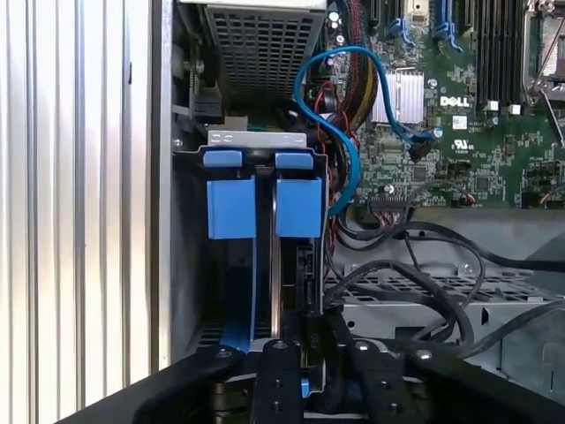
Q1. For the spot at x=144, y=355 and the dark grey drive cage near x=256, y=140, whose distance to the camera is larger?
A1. the spot at x=144, y=355

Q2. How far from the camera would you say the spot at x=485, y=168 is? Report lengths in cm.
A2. 30.9 cm

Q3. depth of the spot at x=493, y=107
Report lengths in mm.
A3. 287 mm

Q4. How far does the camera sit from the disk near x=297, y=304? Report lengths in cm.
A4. 16.7 cm

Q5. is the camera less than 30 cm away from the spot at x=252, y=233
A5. yes

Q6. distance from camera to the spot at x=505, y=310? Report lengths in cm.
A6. 22.5 cm

